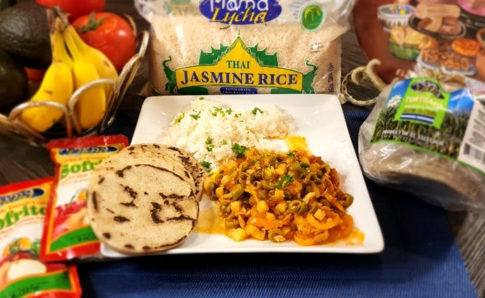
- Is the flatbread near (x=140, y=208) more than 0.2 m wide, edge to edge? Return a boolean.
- false
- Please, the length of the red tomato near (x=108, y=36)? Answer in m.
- I'd guess 0.081 m.
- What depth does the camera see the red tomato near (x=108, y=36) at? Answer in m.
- The camera is 0.671 m from the red tomato near (x=108, y=36).
